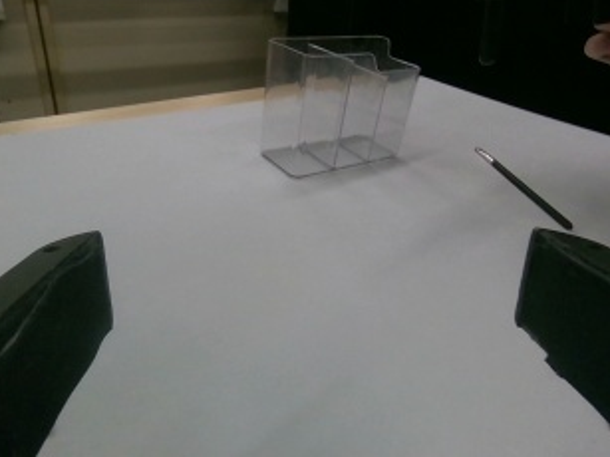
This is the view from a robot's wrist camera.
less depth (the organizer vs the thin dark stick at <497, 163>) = the organizer
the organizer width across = 5.2 inches
